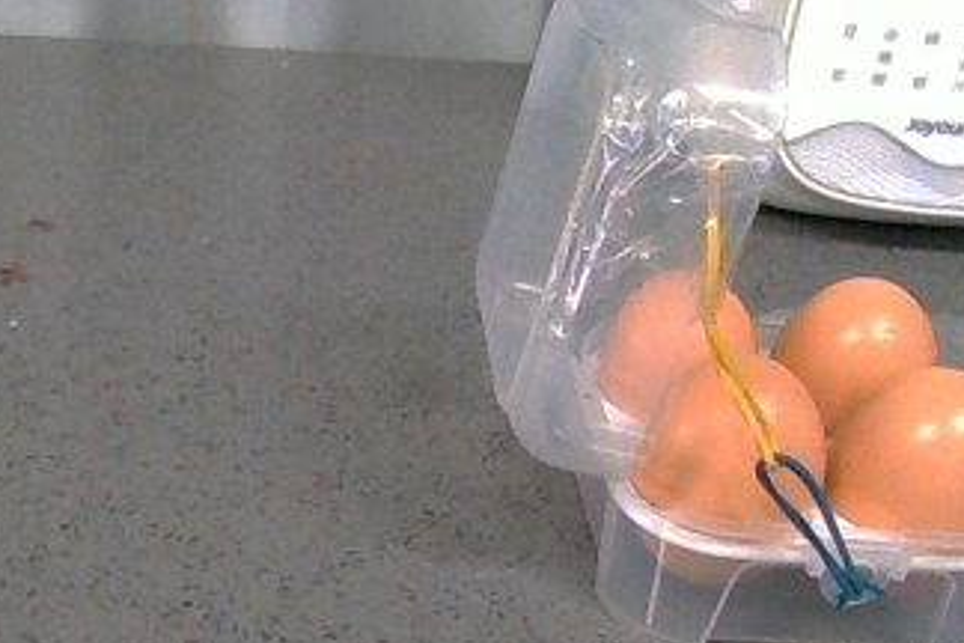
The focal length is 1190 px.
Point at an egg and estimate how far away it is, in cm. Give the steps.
Location: (929, 456)
Endpoints: (923, 534), (930, 368)
Size in the image = √((930 - 923)² + (534 - 368)²) = 166 px
Actual size ≈ 3.8 cm
Distance from the camera = focal length × actual size / size in the image = 1190 × 3.8 / 166 = 27.2 cm
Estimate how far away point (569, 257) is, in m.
0.23
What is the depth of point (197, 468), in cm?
32.9
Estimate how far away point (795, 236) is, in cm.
51.8
